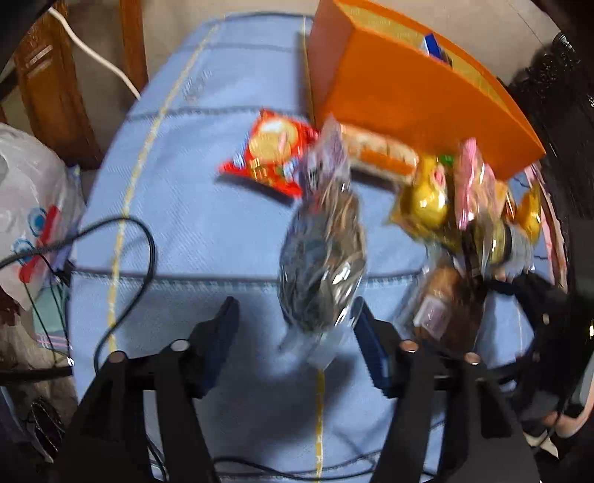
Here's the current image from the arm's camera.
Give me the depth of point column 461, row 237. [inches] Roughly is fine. 6 inches.
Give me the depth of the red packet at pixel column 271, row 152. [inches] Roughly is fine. 6 inches.
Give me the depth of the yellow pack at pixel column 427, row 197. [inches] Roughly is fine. 7 inches.
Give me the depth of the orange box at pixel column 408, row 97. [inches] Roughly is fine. 6 inches.
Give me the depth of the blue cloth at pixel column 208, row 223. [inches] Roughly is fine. 6 inches.
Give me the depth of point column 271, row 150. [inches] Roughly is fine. 6 inches.
